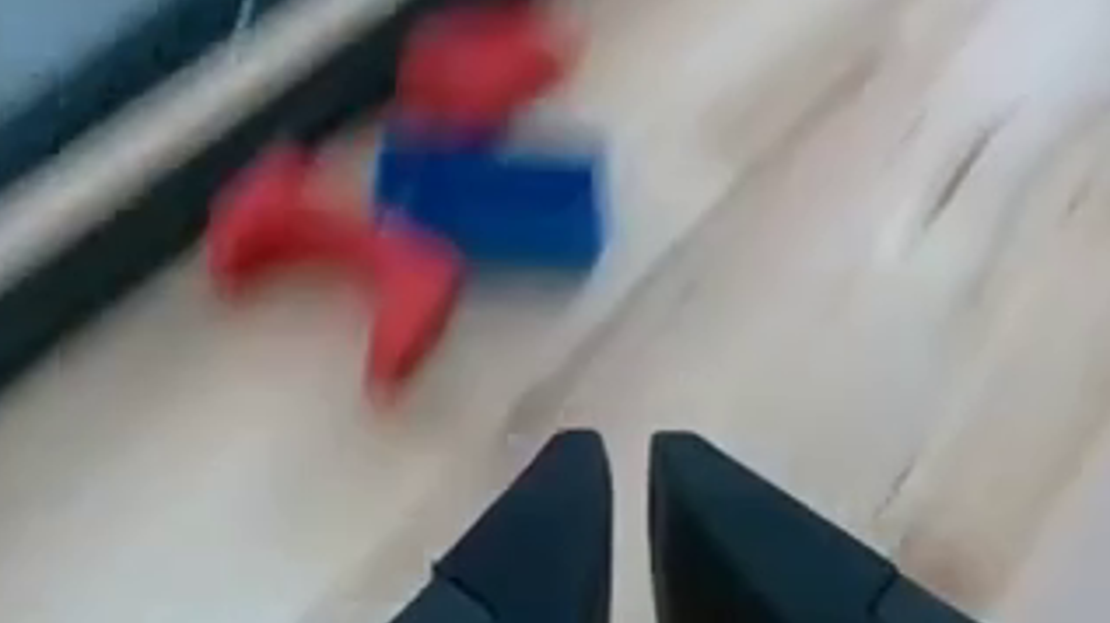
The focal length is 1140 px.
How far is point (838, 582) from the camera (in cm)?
7.3
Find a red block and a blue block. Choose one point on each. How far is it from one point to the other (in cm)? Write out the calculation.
Red block: at (278, 229), depth ≈ 29.4 cm
Blue block: at (502, 197), depth ≈ 32.0 cm
Gap in the image plane ≈ 5.9 cm
Depth gap = 32.0 - 29.4 = 2.6 cm
Total distance = √(gap in the image plane² + depth gap²) = √(5.9² + 2.6²) = 6.4 cm
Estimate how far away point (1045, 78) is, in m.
0.406
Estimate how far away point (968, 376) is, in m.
0.339
